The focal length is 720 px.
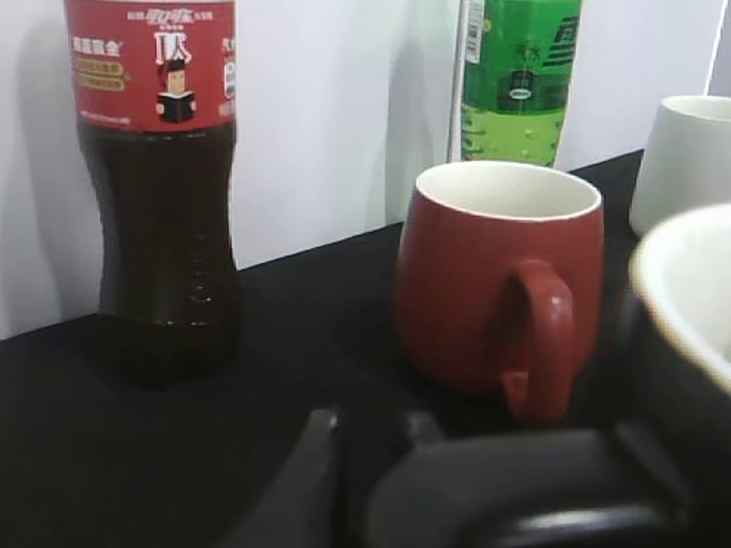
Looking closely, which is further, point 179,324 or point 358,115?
point 358,115

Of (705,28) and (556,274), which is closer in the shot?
(556,274)

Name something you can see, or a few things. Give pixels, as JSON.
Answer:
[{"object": "loop handle", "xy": [553, 525]}]

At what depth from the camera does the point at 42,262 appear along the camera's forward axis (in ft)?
1.13

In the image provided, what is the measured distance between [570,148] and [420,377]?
370mm

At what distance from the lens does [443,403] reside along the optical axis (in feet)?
1.00

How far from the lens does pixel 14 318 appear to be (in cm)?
34.4

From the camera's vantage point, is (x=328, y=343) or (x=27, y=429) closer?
(x=27, y=429)

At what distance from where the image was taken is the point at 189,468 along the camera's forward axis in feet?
0.85

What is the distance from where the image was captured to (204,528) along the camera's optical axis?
235mm

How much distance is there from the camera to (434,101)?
490 mm

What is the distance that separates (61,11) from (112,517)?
0.701 feet

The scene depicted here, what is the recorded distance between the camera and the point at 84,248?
35.7cm

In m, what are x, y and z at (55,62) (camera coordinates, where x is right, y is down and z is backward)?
(-0.137, -0.093, -0.320)

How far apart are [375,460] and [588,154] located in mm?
458

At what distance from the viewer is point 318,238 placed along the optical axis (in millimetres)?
461

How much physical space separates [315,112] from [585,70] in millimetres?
284

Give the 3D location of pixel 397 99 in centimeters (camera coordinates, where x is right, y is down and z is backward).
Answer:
(2.1, -11.2, -46.8)
